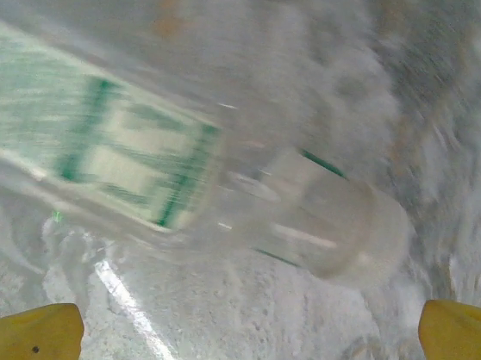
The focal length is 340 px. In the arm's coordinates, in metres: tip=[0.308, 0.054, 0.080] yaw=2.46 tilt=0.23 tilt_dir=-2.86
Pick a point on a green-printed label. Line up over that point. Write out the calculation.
Green-printed label: at (134, 152)
Going straight down, the gripper lands at: (229, 234)
Error right in the image ≈ -0.027 m
Error up in the image ≈ 0.046 m
Image right, in the arm's axes = (cos(yaw), sin(yaw)) = (cos(2.46), sin(2.46)) = (-0.777, 0.630)
Image up, in the arm's axes = (-sin(yaw), cos(yaw)) = (-0.630, -0.777)
Move = error right × image right + error up × image up = -0.027 × (-0.777, 0.630) + 0.046 × (-0.630, -0.777) = (-0.008, -0.053) m
New position = tip + move = (0.308, 0.054) + (-0.008, -0.053) = (0.300, 0.001) m
Length of the move = √((-0.008)² + (-0.053)²) = 0.054 m
Lined up already (within 0.02 m)? 0.054 ≥ 0.02, so no
